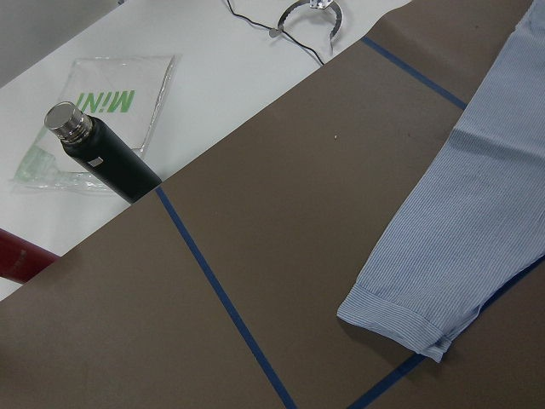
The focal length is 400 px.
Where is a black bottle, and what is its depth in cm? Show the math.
Location: (89, 142)
Endpoints: (84, 167), (116, 136)
Apparent size = √((116 - 84)² + (167 - 136)²) = 45 px
Real size ≈ 6.6 cm
Distance = focal length · real size / apparent size = 400 · 6.6 / 45 = 58.7 cm
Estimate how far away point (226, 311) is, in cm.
48.8
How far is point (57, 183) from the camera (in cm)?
81.1
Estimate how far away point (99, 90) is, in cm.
91.2
